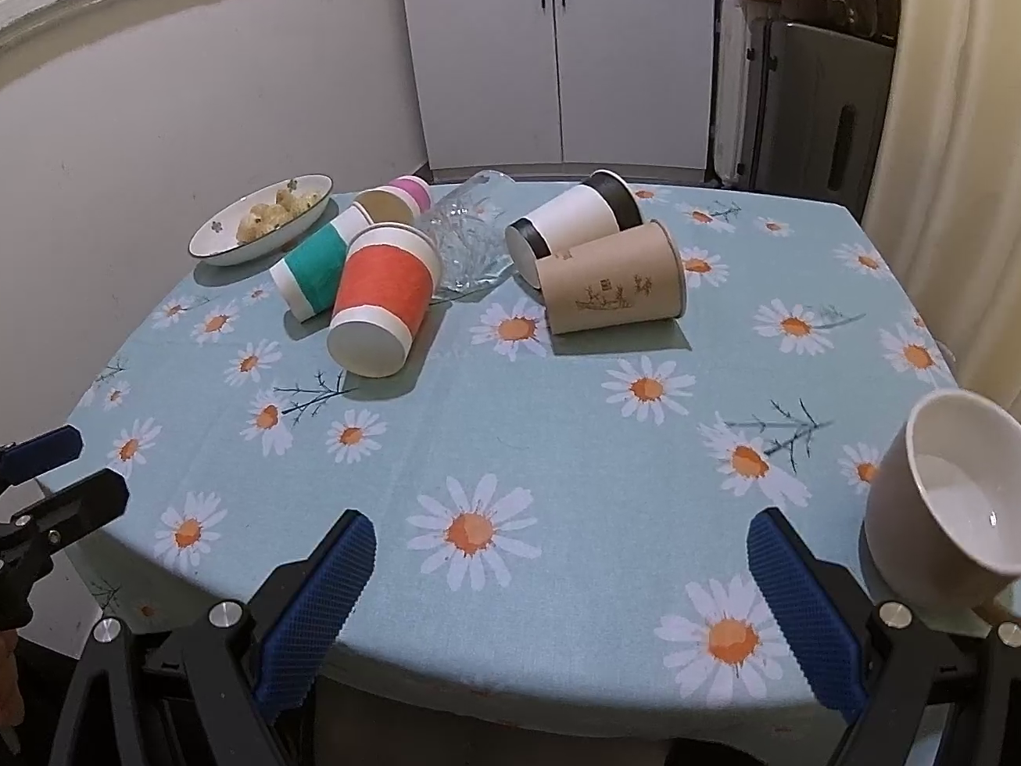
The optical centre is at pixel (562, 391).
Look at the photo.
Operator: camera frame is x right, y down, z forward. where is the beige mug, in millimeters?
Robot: (217, 63, 190)
